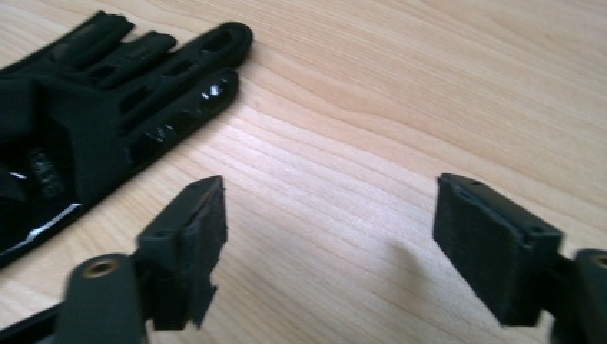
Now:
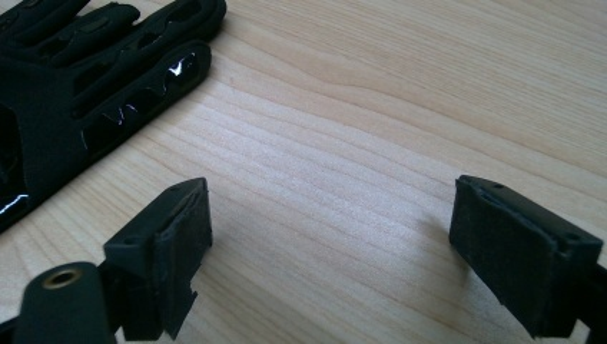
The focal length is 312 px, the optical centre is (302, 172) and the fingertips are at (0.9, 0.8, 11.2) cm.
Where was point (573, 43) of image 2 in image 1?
[569, 79]
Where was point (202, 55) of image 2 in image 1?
[232, 81]
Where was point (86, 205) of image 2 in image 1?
[128, 213]
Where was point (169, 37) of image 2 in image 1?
[204, 65]
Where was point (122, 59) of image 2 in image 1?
[163, 84]
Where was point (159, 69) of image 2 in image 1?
[194, 93]
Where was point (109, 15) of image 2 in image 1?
[150, 43]
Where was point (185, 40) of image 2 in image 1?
[217, 68]
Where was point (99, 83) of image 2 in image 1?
[142, 105]
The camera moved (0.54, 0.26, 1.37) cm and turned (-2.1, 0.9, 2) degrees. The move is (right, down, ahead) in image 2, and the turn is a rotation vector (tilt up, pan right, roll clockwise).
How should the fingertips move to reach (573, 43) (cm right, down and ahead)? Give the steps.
Match in image 1: (569, 79)
Lens distortion: small
Without the rotation = (569, 79) rotated by (2.1, -0.9, -2) degrees = (560, 59)
Disparity in y = 59 − 43 = 16 px
Pixels from centre = 59 − 172 = -113 px
Depth = (focal length × move down − pixels from centre × move ahead) ÷ disparity = (312 × 0.26 − (-113) × 1.37) ÷ 16 = (81.12 − (-154.81)) ÷ 16 = 235.93 ÷ 16 = 14.7 cm
Right of the camera ≈ 12.9 cm
Down from the camera ≈ -6.2 cm
Offset = (right, down, depth) − fingertips = (12.9, -6.2, 14.7) − (0.9, 0.8, 11.2) = (12.0, -7.0, 3.5) cm
Between the fingers? no
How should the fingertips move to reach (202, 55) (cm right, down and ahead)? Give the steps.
Match in image 1: (232, 81)
Lens distortion: small
Without the rotation = (232, 81) rotated by (2.1, -0.9, -2) degrees = (223, 71)
Disparity in x = 223 − 202 = 21 px
Pixels from centre = 223 − 302 = -79 px
Depth = (focal length × move right − pixels from centre × move ahead) ÷ disparity = (312 × 0.54 − (-79) × 1.37) ÷ 21 = (168.48 − (-108.23)) ÷ 21 = 276.71 ÷ 21 = 13.2 cm
Right of the camera = (x − centre x) × depth ÷ focal length = (202 − 302) × 13.2 ÷ 312 = -4.2 cm
Down from the camera = (y − centre y) × depth ÷ focal length = (55 − 172) × 13.2 ÷ 312 = -4.9 cm
Offset = (right, down, depth) − fingertips = (-4.2, -4.9, 13.2) − (0.9, 0.8, 11.2) = (-5.1, -5.7, 2.0) cm
Between the fingers? no
